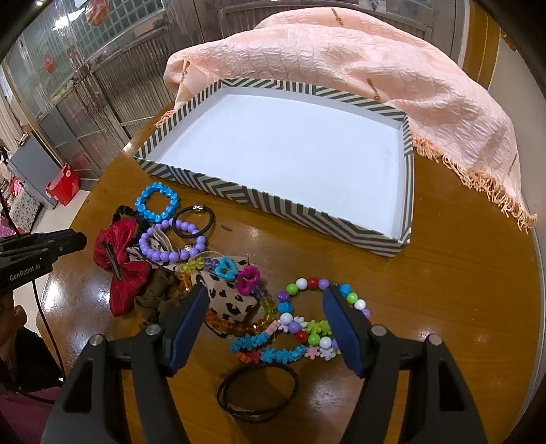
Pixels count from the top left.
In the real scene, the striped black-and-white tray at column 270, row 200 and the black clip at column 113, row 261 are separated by 170mm, point to point.
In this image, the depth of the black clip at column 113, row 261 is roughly 173mm.
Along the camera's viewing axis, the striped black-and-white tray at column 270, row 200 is 176mm out.
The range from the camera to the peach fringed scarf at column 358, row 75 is 253mm.
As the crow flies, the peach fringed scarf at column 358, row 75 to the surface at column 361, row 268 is 320mm.
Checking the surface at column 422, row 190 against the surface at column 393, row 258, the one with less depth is the surface at column 393, row 258.
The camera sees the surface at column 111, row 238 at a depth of 186mm.
